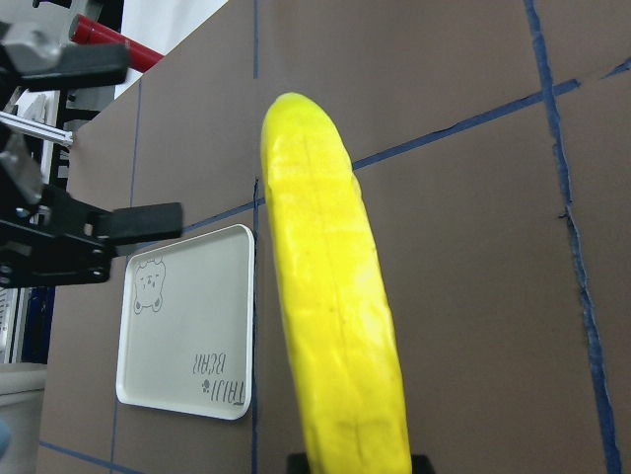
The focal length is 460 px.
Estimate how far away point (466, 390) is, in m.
0.406
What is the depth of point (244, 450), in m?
0.591
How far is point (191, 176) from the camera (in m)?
0.801
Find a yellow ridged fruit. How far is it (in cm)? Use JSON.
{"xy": [336, 310], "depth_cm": 12.5}
